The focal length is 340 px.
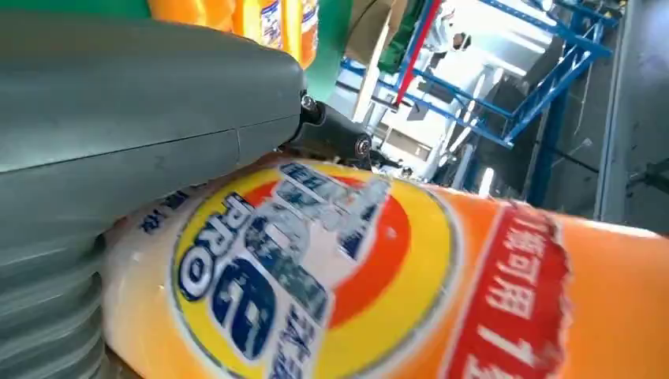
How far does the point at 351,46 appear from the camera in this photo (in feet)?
2.92

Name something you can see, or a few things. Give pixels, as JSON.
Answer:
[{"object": "bottle", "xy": [355, 269]}]
